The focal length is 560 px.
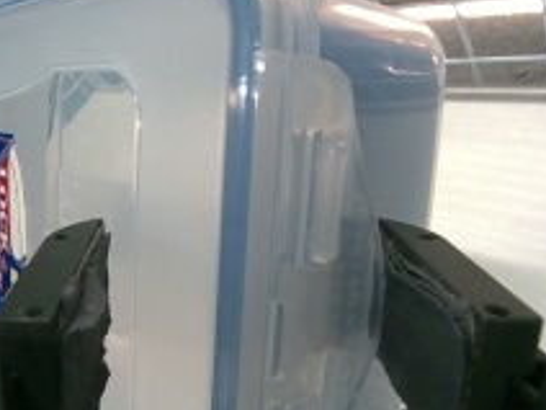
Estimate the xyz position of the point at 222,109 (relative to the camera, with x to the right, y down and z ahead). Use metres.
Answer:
(-0.007, -0.013, 0.078)

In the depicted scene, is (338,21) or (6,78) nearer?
(338,21)

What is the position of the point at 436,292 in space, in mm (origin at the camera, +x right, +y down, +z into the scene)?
(22, 12, 82)

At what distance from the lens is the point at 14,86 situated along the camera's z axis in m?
0.149

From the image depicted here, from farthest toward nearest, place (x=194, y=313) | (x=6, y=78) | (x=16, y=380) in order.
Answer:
1. (x=6, y=78)
2. (x=194, y=313)
3. (x=16, y=380)

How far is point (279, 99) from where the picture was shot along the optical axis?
0.244 ft

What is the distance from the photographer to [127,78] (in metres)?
0.093

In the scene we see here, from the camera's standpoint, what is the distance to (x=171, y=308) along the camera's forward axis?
0.089 metres

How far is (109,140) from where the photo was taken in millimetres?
101

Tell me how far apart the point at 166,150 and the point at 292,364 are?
0.038 meters

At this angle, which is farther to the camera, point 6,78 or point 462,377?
point 6,78

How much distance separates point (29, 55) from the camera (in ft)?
0.442

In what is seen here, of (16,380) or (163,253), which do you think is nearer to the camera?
(16,380)

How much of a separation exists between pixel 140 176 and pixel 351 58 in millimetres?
41

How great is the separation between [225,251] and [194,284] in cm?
1.0

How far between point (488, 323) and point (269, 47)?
0.143 ft

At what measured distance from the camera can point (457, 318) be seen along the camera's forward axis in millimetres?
77

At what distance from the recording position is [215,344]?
8.1 centimetres

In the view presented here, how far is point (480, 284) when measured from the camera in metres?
0.080

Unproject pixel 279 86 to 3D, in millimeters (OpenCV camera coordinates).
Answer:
(1, -15, 74)

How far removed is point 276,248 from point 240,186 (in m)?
0.010

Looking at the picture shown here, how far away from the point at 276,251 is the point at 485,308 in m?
0.027

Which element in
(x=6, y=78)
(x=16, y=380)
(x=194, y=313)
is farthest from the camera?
(x=6, y=78)
